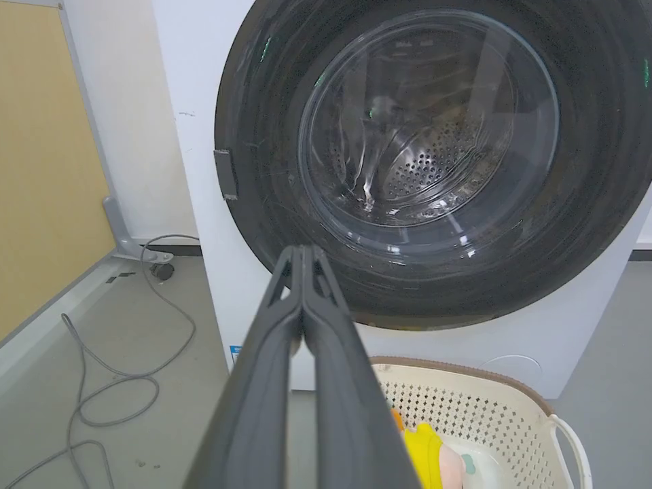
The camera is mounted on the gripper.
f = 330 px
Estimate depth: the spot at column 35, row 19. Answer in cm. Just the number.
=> 71.5
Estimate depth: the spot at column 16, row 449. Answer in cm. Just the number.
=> 58.5
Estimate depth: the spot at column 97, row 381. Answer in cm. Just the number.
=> 72.4
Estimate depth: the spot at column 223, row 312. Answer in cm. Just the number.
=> 56.1
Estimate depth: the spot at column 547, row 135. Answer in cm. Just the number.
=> 40.4
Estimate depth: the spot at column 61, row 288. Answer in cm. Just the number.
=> 87.7
